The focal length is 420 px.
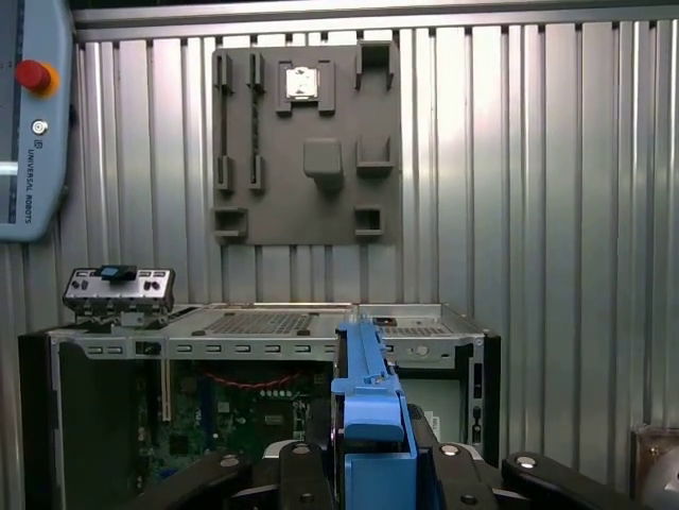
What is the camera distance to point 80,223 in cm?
48.4

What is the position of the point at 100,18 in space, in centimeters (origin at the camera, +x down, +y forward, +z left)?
(-27.5, 47.2, 27.3)

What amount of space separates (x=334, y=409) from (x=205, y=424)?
0.387 m

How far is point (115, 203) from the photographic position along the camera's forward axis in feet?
1.582

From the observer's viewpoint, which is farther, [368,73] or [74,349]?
[368,73]

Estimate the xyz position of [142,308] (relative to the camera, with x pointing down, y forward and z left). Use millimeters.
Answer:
(41, 355, 168)

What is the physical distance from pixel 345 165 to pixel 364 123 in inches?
1.96

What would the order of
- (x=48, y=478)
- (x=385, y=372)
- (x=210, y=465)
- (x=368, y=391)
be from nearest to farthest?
(x=210, y=465), (x=368, y=391), (x=385, y=372), (x=48, y=478)

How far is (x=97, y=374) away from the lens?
382mm

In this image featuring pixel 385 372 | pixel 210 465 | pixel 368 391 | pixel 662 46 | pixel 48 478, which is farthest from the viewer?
pixel 662 46

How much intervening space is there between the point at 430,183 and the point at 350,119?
11.3cm

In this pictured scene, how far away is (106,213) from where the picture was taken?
0.484 meters

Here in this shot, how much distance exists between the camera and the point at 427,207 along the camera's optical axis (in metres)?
0.469

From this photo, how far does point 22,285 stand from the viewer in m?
0.490

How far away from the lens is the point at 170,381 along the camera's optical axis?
46.2 cm

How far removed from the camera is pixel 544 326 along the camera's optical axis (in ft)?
1.543

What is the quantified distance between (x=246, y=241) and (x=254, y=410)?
188 mm

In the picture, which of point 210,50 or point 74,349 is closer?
point 74,349

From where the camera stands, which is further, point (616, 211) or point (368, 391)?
point (616, 211)

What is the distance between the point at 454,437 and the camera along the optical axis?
0.317 metres

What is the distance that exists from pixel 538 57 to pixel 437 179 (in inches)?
6.79

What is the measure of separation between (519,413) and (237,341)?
34.7 centimetres

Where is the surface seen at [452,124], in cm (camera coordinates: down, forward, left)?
(-15.1, 46.5, -12.5)
